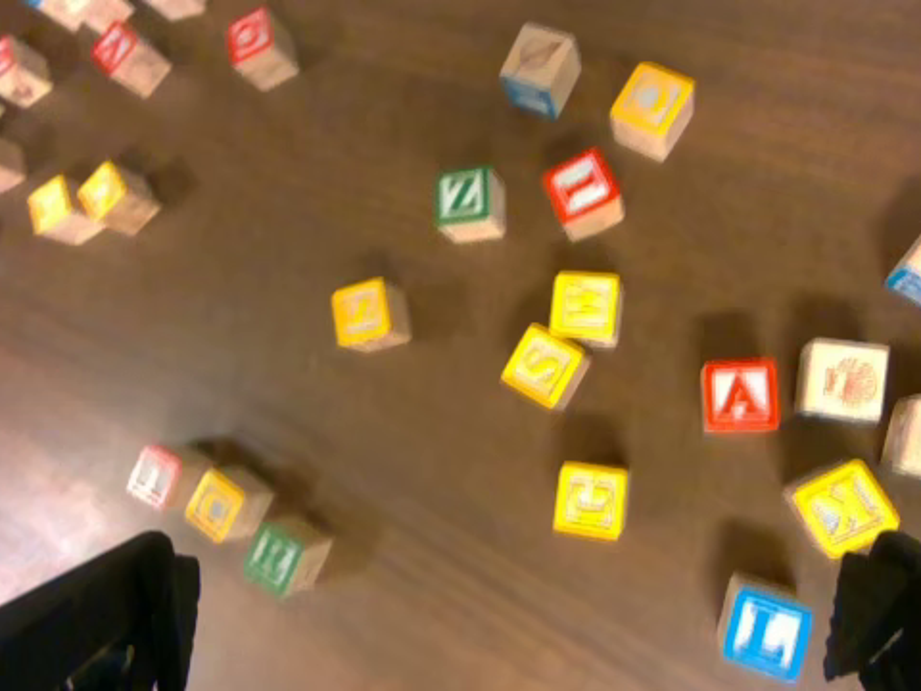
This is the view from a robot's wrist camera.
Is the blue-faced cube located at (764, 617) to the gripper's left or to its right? right
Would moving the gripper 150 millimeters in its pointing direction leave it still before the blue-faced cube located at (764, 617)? no
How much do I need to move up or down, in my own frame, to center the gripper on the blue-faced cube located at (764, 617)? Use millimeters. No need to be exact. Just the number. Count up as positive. -143
